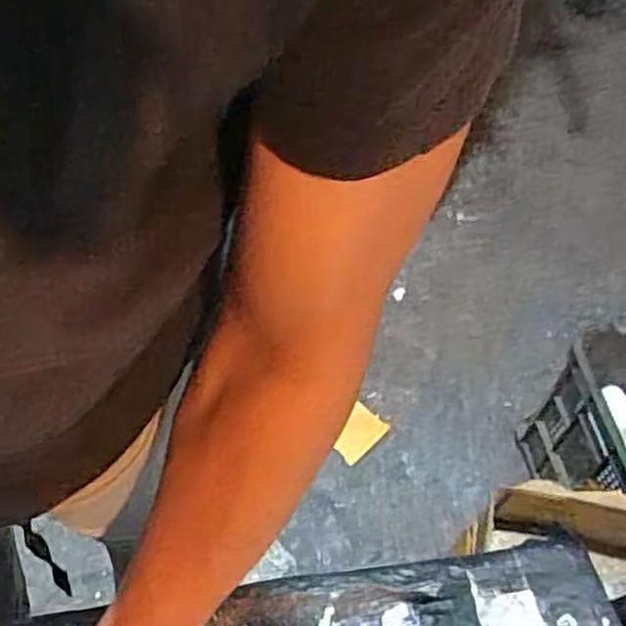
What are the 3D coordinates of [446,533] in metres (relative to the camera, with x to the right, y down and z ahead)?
(0.258, 0.436, 1.414)

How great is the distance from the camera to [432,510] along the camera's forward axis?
1.452 meters

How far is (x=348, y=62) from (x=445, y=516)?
131.0 cm

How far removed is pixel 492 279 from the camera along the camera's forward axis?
6.439ft

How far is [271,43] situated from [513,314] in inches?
67.02

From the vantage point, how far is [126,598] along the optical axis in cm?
43.1

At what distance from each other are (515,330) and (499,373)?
0.131m

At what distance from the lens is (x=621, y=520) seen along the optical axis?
1239 mm

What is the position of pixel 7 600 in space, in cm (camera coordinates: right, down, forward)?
(-42.0, 39.3, 93.1)

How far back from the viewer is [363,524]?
54.94 inches

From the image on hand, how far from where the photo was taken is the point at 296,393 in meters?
0.363

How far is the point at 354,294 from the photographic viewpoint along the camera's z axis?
13.56 inches

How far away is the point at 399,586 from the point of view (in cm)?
57.2

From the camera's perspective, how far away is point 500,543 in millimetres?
1196

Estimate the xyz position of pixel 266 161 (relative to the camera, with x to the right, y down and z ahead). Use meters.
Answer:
(-0.018, -0.052, 0.286)

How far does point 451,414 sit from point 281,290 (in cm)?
131.8
